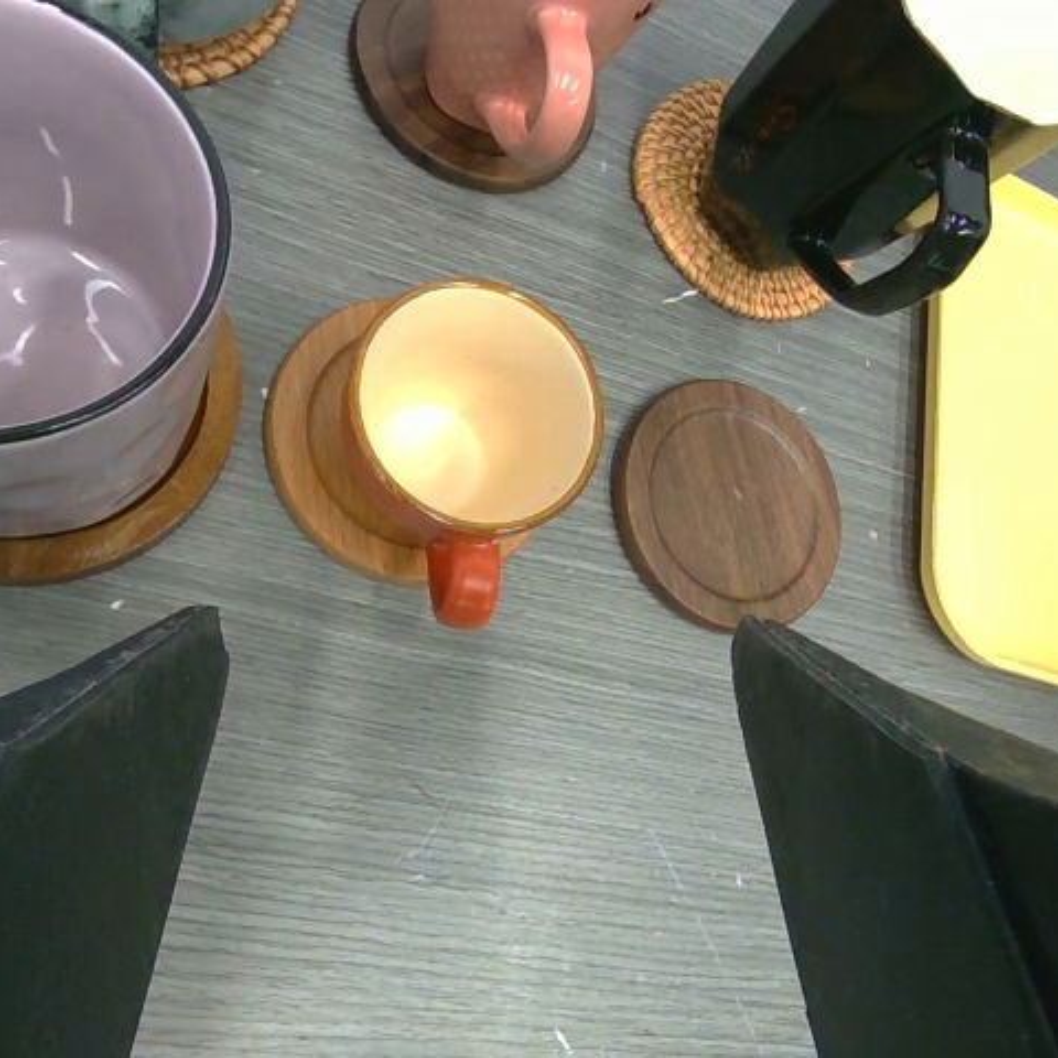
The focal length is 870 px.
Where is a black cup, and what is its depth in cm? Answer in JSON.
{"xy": [849, 122], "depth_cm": 24.2}
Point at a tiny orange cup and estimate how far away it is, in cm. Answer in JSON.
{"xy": [472, 391], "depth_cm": 20.9}
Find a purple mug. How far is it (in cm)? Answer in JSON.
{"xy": [7, 199], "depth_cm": 19.7}
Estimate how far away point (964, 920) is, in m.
0.078
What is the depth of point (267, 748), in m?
0.231
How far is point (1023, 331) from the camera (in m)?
0.374
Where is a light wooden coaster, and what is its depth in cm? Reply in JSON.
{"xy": [305, 450], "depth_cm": 24.5}
